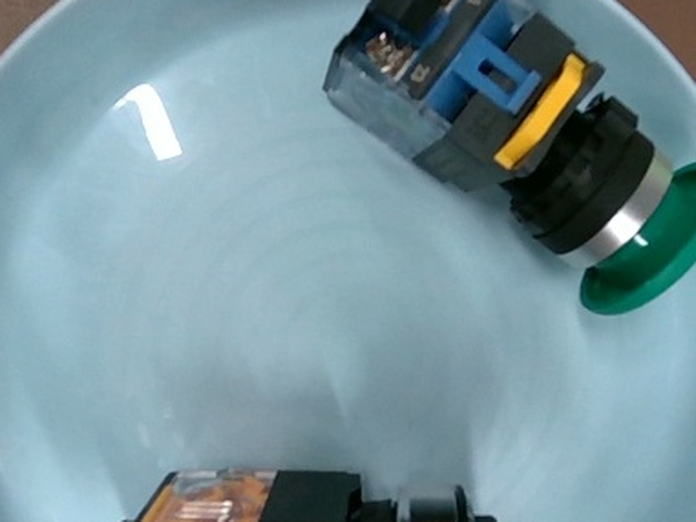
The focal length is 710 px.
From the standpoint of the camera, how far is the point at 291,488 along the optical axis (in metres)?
0.141

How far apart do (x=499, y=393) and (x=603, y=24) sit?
3.32 inches

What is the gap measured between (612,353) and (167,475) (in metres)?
0.106

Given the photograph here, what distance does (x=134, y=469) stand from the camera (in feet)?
0.529

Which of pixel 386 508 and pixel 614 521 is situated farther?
pixel 614 521

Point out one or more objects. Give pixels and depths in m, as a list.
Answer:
- blue plate (39, 291): 0.157 m

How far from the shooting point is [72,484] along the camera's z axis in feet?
0.525

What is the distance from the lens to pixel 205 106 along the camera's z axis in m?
0.157

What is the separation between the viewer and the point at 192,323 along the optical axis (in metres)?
0.161

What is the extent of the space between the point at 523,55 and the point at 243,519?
10.0 centimetres

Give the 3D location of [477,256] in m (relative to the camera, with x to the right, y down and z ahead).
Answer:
(0.030, -0.001, 0.164)

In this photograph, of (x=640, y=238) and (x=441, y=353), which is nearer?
(x=640, y=238)

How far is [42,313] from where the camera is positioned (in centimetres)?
15.7

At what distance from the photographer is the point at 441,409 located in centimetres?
16.6

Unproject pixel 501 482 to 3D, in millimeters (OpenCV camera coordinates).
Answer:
(37, 53, 168)

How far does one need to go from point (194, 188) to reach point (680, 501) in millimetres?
133

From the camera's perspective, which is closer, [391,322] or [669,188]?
[669,188]

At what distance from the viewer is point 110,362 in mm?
159
